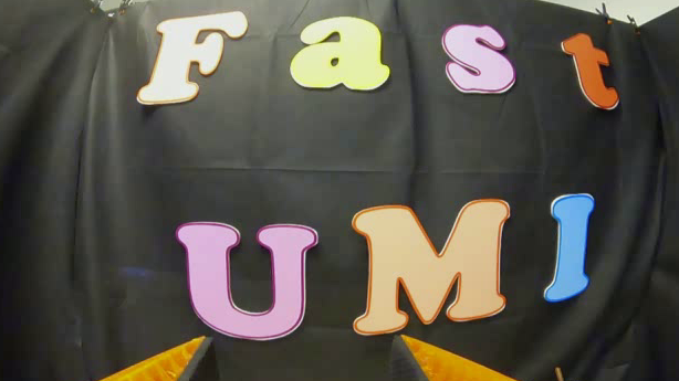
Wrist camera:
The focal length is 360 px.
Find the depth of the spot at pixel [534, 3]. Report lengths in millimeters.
About 753 millimeters.
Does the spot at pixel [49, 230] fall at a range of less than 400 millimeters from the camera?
No.
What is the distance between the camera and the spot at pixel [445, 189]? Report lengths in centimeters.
About 68.2 centimeters.
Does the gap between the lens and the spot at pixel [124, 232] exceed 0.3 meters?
Yes.
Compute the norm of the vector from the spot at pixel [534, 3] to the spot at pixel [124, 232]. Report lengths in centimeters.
About 124.4 centimeters.
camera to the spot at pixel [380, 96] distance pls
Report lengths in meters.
About 0.693 meters.
